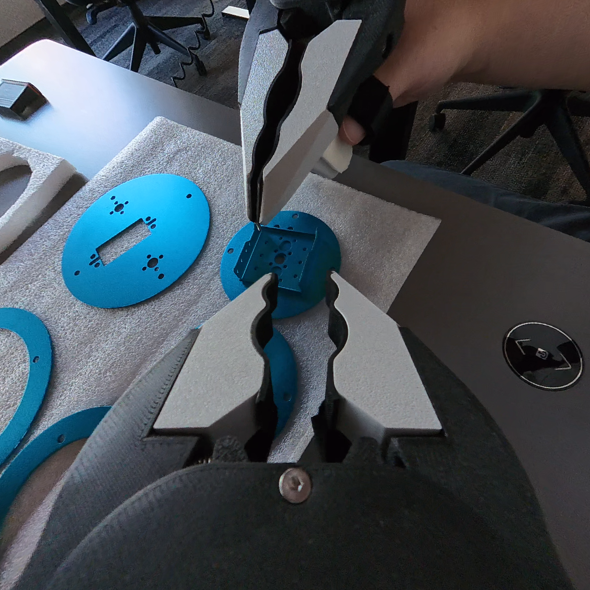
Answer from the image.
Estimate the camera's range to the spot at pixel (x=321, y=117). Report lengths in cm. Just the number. 12.9
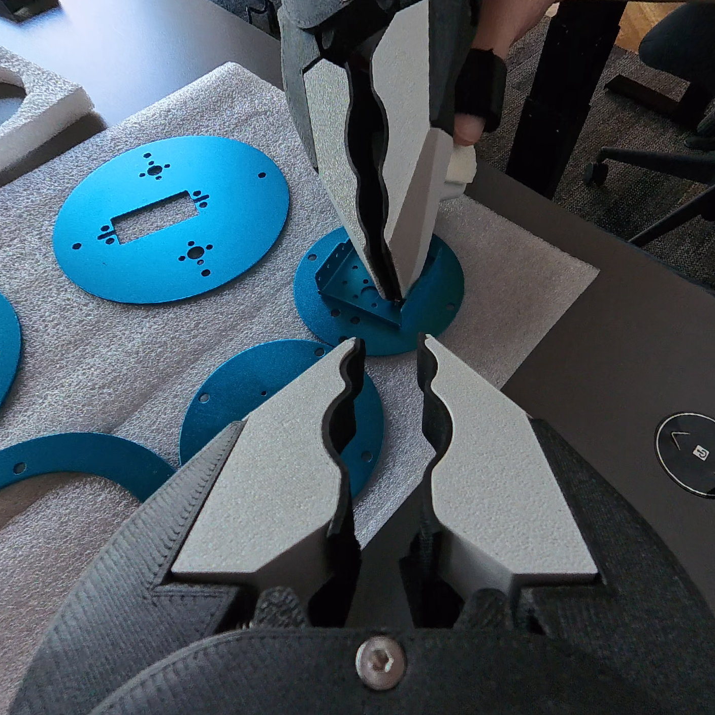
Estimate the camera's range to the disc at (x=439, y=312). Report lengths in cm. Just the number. 18.5
